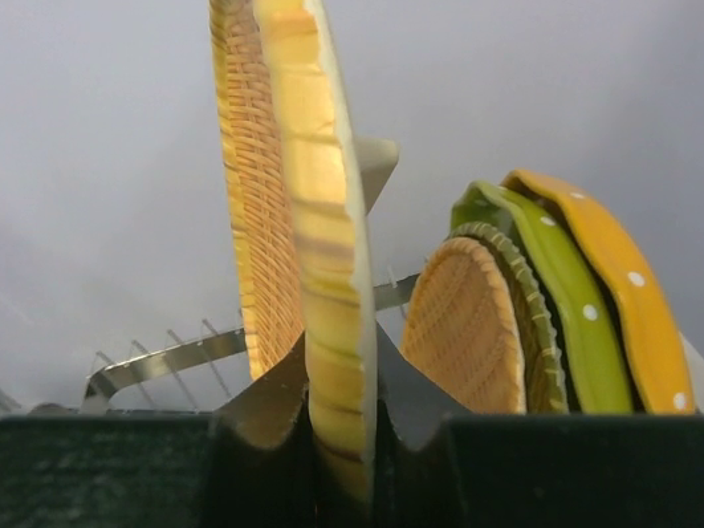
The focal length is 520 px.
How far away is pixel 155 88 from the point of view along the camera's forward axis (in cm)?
43.3

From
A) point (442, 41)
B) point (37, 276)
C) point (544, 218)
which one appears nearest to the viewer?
point (544, 218)

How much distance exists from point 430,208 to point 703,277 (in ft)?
0.866

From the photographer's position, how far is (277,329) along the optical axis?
0.228 meters

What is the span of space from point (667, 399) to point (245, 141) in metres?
0.191

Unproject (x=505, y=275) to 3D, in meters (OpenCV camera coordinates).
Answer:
(0.074, 0.005, 0.250)

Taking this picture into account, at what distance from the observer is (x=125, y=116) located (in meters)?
0.457

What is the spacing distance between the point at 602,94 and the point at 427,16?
0.142 m

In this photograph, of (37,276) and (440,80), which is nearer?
(440,80)

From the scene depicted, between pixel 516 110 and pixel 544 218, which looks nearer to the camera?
pixel 544 218

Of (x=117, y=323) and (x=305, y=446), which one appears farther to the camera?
(x=117, y=323)

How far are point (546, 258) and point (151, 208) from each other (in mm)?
430

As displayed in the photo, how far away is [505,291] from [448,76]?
21.8 cm

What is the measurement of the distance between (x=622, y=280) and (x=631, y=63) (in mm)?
241

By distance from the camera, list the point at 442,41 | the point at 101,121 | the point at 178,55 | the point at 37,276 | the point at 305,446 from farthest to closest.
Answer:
the point at 37,276
the point at 101,121
the point at 178,55
the point at 442,41
the point at 305,446

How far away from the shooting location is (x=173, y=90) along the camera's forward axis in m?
0.432

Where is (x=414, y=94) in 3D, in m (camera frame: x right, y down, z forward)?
(0.048, -0.131, 0.401)

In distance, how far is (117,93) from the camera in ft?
1.453

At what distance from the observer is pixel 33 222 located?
57.5cm

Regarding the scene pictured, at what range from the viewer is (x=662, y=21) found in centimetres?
34.4

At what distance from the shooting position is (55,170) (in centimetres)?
51.5

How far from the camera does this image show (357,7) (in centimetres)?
36.3

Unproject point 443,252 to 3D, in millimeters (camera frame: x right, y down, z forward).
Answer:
(55, -7, 312)
